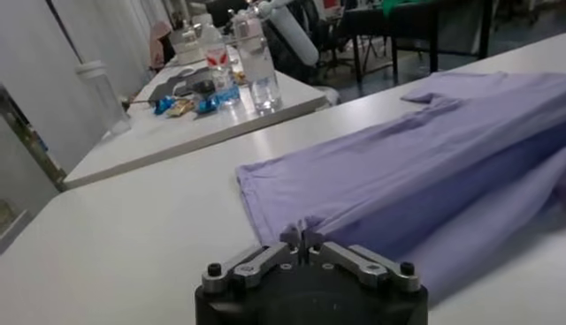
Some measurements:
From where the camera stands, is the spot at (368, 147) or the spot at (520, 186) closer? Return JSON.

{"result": "spot at (520, 186)"}

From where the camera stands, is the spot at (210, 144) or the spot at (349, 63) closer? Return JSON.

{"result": "spot at (210, 144)"}

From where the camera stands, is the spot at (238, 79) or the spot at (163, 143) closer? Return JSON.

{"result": "spot at (163, 143)"}

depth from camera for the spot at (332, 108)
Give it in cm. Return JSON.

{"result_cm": 57.2}

